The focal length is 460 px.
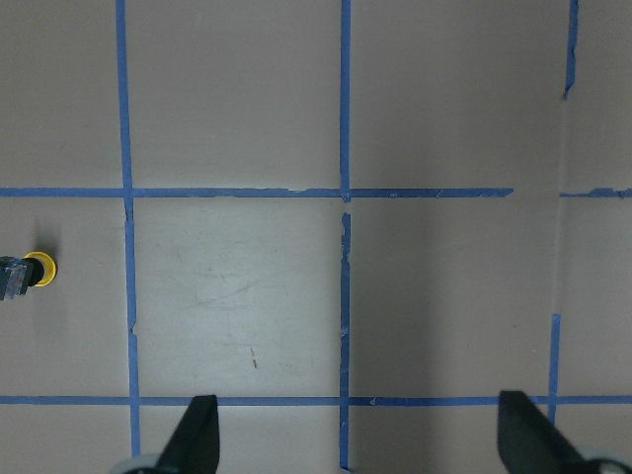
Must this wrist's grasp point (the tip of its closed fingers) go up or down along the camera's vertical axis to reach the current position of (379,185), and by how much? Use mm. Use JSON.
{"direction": "up", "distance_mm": 117}

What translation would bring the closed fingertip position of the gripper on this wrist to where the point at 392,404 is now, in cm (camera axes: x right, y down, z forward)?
(7.3, 13.4, 36.9)

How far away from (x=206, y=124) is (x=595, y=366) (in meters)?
0.519

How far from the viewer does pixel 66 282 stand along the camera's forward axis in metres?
0.515

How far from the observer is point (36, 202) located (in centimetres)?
50.7

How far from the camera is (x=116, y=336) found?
1.708 feet

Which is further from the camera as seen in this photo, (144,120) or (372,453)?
(372,453)

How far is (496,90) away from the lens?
1.631ft

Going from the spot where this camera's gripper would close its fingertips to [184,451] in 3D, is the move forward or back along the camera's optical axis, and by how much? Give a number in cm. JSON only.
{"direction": "back", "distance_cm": 4.7}

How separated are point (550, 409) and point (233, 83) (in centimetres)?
51.5

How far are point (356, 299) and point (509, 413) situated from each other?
1.257 ft

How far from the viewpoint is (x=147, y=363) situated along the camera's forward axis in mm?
523

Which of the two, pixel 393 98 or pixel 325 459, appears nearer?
pixel 393 98

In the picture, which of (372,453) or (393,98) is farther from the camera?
(372,453)

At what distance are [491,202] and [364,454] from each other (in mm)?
324

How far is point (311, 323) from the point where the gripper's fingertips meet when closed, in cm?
36.3

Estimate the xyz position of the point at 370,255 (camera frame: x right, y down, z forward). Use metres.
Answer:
(0.058, 0.018, 0.513)

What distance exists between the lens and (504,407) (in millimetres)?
139

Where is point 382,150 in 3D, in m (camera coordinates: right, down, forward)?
(0.070, -0.097, 0.503)

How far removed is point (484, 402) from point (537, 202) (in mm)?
236

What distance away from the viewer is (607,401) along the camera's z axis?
1.740ft

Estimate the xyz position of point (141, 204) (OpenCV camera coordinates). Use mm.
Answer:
(-196, -38, 507)

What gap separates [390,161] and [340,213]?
3.14 inches

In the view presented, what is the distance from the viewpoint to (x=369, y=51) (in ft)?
1.617

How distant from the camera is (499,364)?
525 millimetres
